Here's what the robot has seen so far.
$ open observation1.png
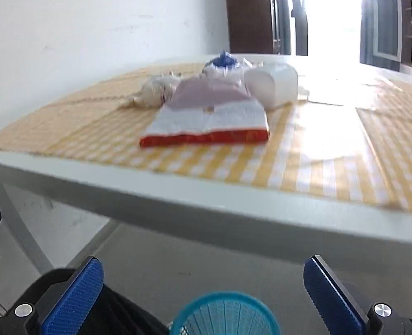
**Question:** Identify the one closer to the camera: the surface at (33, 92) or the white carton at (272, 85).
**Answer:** white carton at (272, 85)

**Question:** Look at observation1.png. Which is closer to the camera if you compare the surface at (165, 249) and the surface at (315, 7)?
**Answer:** surface at (165, 249)

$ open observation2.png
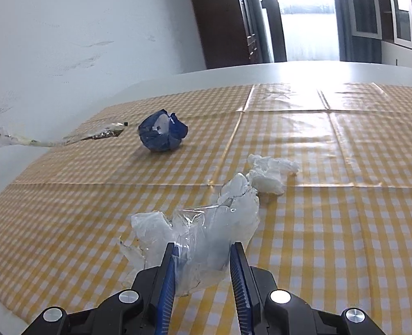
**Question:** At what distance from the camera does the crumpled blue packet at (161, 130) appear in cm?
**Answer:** 42.7

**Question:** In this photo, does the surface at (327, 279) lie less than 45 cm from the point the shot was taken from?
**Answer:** yes

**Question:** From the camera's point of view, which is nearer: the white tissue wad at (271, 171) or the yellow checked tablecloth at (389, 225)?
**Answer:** yellow checked tablecloth

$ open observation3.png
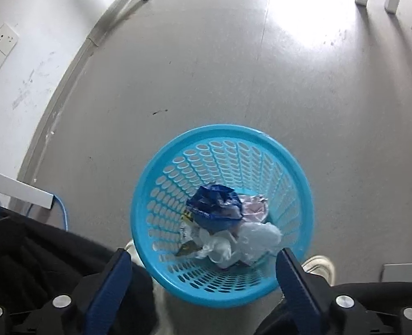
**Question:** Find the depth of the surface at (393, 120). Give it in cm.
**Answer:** 56.1

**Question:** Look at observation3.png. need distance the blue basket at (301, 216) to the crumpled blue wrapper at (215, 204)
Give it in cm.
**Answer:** 18.5

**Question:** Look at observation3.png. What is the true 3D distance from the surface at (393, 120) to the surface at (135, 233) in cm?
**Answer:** 71.1

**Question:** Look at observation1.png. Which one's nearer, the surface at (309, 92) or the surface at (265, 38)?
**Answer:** surface at (309, 92)

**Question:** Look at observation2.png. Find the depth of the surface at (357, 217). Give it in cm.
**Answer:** 24.2

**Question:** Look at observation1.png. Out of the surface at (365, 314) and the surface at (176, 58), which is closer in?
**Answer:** surface at (365, 314)

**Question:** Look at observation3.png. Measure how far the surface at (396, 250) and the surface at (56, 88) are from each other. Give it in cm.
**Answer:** 119.9

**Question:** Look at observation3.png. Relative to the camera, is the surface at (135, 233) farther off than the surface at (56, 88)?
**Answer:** no

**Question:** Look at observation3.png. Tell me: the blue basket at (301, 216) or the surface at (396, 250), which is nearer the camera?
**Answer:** blue basket at (301, 216)

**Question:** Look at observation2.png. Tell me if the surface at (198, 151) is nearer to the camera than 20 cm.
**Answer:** no

